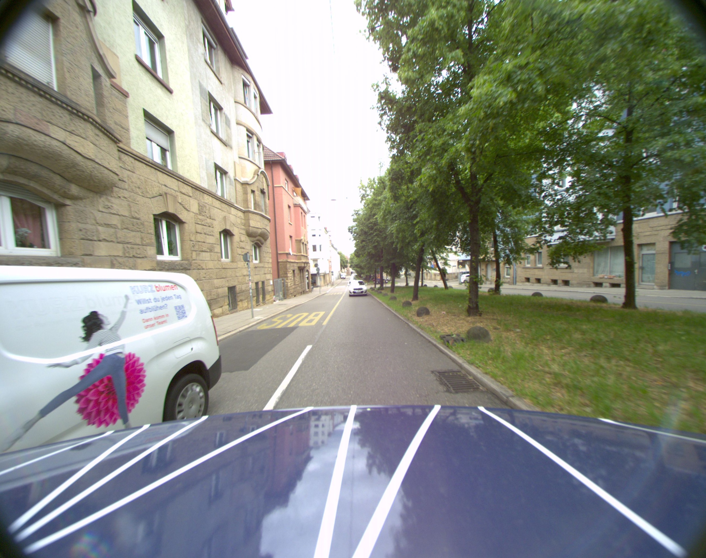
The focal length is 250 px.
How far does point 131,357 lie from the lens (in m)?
2.13

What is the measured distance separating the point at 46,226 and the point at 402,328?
9354 mm

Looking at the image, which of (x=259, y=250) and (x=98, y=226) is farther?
(x=259, y=250)

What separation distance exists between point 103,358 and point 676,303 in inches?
697

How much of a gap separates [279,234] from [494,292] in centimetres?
1924

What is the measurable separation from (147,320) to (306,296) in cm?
2628

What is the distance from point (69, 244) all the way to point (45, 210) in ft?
2.63

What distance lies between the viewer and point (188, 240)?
9.86 metres

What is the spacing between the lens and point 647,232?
1546 cm

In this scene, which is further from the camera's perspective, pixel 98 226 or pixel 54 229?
pixel 98 226

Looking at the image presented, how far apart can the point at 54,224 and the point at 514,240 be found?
15.4 m

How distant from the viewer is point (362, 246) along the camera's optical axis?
20.1m

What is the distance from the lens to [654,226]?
49.2 feet

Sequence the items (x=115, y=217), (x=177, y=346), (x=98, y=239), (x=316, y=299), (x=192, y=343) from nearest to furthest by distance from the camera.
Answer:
(x=177, y=346) → (x=192, y=343) → (x=98, y=239) → (x=115, y=217) → (x=316, y=299)

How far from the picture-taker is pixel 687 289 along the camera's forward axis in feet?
45.4

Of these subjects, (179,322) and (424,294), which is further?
(424,294)

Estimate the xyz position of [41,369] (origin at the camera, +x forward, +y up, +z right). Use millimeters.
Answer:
(1538, -545, -1941)

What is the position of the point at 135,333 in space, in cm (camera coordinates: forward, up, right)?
(222, -47, -196)

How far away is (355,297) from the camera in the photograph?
79.2 feet

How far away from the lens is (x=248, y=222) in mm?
15034

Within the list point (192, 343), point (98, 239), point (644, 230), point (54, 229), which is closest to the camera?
point (192, 343)

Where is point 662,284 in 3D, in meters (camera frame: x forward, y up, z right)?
(14.78, -0.15, 18.38)

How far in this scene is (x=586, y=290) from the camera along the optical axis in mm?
17801
